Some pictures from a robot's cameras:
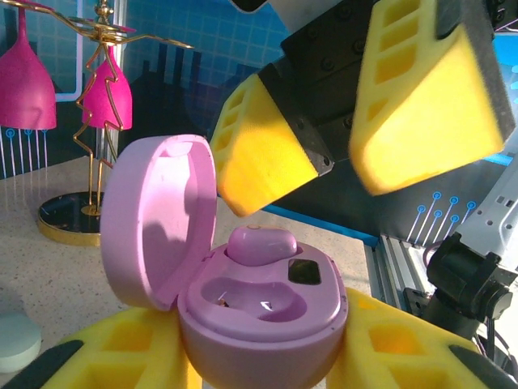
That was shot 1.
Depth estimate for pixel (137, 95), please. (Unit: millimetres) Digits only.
781
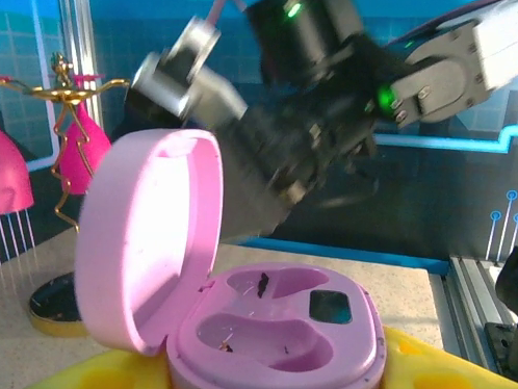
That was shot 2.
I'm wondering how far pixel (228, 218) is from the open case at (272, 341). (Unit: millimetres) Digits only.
130
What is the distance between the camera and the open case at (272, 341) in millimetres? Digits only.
77
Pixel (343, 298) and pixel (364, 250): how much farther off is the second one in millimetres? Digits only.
679
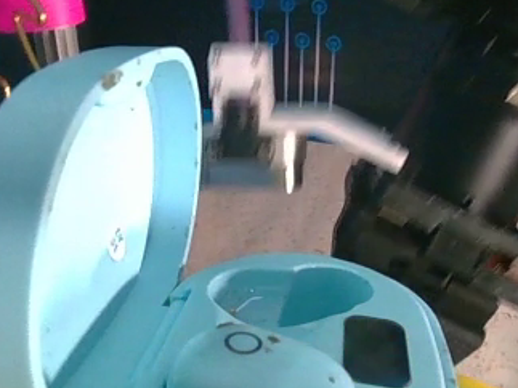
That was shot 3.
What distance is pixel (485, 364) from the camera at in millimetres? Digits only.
368
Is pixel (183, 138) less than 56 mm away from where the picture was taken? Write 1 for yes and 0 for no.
0
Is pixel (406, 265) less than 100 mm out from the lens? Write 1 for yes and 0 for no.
0
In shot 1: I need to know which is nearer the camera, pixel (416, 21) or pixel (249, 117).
pixel (416, 21)
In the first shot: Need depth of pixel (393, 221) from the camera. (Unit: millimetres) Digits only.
722
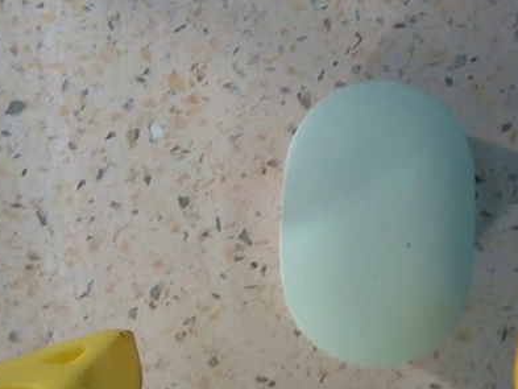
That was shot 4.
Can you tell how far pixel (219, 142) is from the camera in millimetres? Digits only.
132
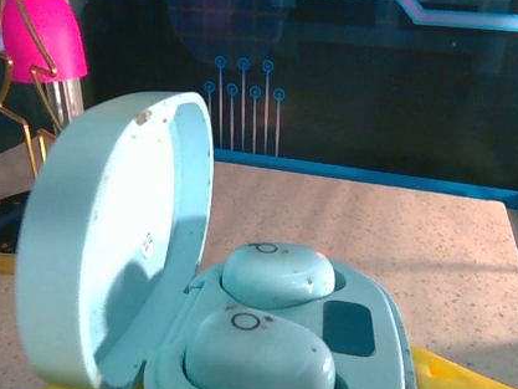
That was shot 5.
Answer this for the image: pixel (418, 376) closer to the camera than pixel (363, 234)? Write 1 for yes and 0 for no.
1
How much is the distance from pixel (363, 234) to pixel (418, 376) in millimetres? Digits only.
460
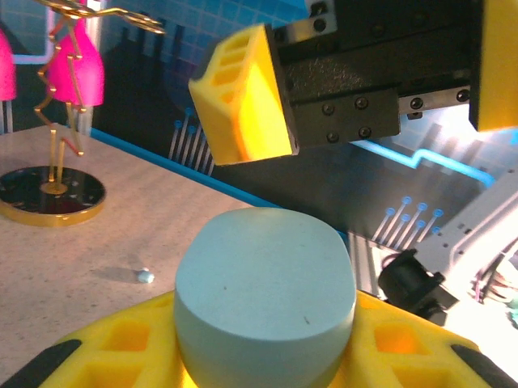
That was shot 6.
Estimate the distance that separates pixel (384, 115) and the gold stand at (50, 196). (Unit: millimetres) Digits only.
510
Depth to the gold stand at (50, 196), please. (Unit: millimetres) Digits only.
484
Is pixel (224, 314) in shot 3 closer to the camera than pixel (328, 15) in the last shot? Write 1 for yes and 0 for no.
1
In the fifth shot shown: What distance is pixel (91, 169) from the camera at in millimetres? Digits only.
56
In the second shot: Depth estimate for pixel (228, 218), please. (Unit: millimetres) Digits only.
205
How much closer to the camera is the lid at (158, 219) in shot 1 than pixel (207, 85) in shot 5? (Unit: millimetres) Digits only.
657
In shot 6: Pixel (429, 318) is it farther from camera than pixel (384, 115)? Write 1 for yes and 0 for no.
1
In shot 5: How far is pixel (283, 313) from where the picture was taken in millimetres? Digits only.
80
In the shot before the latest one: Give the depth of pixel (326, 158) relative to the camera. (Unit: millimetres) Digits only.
719
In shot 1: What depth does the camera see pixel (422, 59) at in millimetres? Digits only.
74
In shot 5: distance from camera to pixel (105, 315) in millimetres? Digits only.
73
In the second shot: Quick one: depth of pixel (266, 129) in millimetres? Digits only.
236
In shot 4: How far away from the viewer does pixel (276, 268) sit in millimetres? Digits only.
130
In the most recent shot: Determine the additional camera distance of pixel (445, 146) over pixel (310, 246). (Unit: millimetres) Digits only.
552
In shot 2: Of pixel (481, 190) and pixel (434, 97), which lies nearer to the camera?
pixel (434, 97)
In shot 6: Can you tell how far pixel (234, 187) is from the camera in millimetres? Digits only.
779
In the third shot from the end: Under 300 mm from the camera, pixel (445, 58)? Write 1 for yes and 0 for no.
1
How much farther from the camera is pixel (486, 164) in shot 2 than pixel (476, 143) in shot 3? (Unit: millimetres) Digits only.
456
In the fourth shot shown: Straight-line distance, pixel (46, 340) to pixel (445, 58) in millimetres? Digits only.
122
